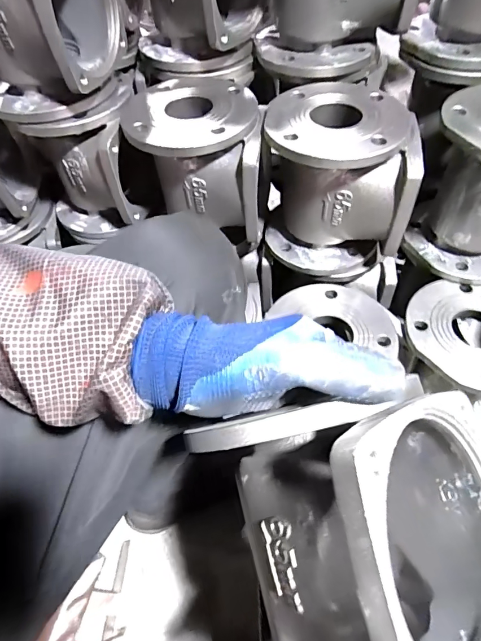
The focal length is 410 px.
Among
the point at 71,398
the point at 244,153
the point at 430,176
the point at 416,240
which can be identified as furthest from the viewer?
the point at 430,176

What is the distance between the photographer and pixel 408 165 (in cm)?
47.2

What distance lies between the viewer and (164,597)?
1.818ft

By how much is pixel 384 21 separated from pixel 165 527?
0.760 metres

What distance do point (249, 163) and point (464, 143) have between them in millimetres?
248

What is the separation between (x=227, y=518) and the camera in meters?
0.597

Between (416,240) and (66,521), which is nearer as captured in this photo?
(66,521)

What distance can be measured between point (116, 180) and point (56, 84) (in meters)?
0.135

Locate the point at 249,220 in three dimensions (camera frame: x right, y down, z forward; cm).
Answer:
(1.3, -14.2, 58.1)

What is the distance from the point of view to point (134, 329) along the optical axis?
0.721ft

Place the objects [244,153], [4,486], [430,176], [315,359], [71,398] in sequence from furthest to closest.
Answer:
[430,176] → [244,153] → [4,486] → [71,398] → [315,359]

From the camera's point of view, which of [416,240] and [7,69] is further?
[416,240]

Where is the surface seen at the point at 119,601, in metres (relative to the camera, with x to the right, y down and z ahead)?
(-0.157, 0.365, 0.533)

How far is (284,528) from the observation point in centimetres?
24.6

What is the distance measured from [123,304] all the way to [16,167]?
24.94 inches

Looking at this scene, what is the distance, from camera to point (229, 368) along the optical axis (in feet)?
0.714

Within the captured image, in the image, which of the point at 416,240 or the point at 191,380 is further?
the point at 416,240

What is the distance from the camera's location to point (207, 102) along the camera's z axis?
545 mm

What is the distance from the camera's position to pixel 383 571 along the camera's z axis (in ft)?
0.596

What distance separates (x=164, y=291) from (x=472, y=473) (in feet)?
0.785

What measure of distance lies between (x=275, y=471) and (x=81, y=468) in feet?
0.442

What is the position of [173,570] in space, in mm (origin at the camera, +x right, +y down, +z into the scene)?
(-95, 353, 578)

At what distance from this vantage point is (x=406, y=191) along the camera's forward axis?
19.15 inches
